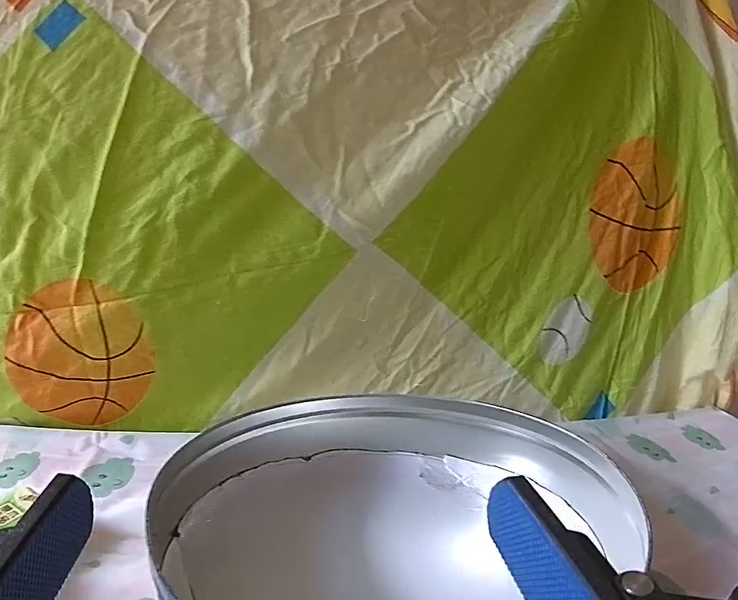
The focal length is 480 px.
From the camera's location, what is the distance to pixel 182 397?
40.1 centimetres

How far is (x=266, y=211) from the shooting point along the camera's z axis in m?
0.36

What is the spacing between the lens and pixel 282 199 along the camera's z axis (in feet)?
1.19

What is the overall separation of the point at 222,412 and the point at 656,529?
0.39 metres

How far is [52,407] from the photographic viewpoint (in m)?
0.37

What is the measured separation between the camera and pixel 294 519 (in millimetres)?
284

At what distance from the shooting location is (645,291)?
462 millimetres

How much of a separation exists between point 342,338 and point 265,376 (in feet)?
0.25

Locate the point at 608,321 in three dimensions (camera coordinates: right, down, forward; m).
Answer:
(0.255, 0.018, 0.460)

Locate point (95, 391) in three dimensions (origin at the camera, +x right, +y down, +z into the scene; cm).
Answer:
(-24.4, 8.0, 37.3)

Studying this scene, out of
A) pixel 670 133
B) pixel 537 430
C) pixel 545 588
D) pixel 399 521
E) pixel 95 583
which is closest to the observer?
pixel 545 588

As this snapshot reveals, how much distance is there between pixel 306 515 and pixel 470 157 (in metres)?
0.31

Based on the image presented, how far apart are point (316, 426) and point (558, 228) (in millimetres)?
294

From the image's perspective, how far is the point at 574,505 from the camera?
0.914ft

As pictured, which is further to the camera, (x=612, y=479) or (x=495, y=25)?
(x=495, y=25)

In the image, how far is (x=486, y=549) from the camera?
10.29 inches

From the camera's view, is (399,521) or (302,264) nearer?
(399,521)

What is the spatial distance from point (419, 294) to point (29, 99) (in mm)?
384

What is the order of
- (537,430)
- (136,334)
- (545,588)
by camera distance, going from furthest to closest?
(136,334) → (537,430) → (545,588)

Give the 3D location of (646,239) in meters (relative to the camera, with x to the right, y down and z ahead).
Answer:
(0.302, -0.070, 0.450)

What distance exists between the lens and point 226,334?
0.39 m

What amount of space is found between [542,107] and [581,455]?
306 millimetres

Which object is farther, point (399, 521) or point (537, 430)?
point (537, 430)
